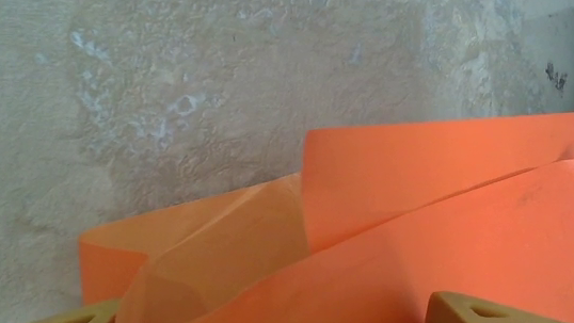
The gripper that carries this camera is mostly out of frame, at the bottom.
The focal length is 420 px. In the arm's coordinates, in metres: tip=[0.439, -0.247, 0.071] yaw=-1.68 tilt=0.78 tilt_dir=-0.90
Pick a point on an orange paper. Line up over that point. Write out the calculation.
Orange paper: pixel (292, 302)
Going straight down, the gripper lands at: (278, 313)
Offset right in the image ≈ -0.009 m, ignoring height (the point only appears right of the landing spot because of the viewpoint)
Offset up in the image ≈ 0.007 m
Image right, in the arm's axes = (cos(yaw), sin(yaw)) = (cos(-1.68), sin(-1.68)) = (-0.109, -0.994)
Image up, in the arm's axes = (-sin(yaw), cos(yaw)) = (0.994, -0.109)
Move = offset right × image right + offset up × image up = -0.009 × (-0.109, -0.994) + 0.007 × (0.994, -0.109) = (0.008, 0.008) m
New position = tip + move = (0.439, -0.247) + (0.008, 0.008) = (0.447, -0.239) m
Length of the move = √(0.008² + 0.008²) = 0.011 m
Lined up before moving (within 0.02 m)? 0.011 < 0.02, so yes
